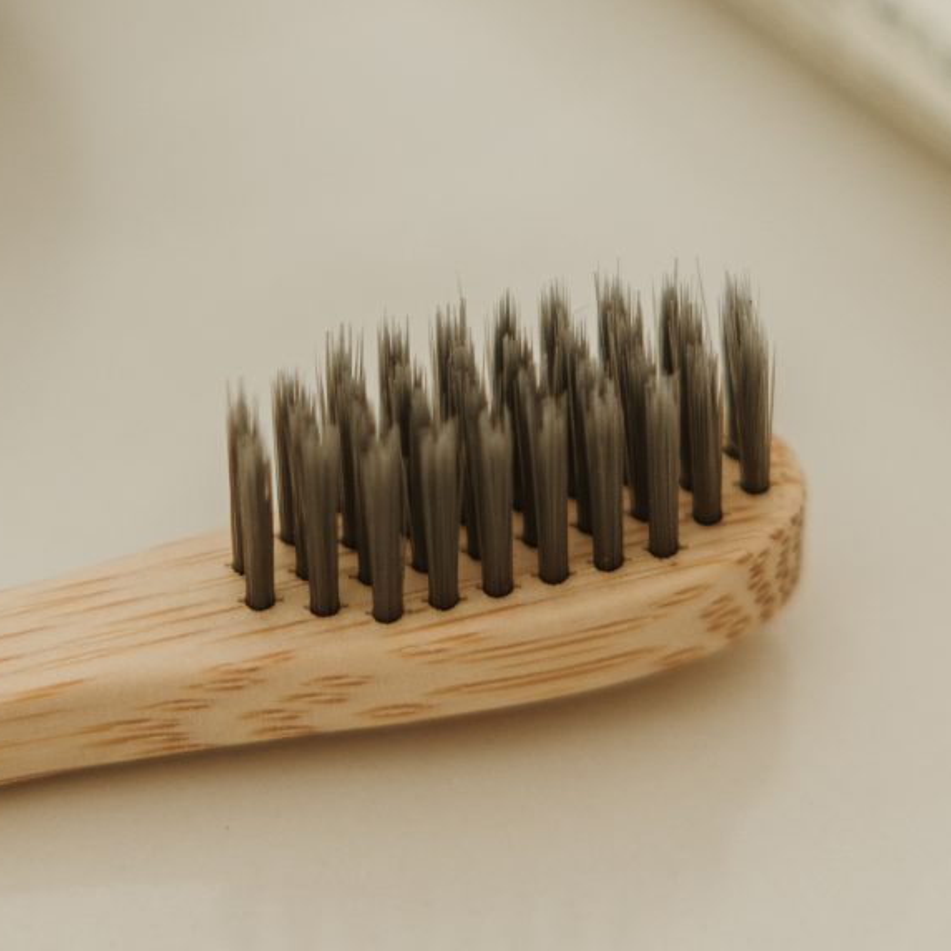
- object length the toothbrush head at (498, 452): 30 millimeters.
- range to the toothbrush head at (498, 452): 289 millimeters.
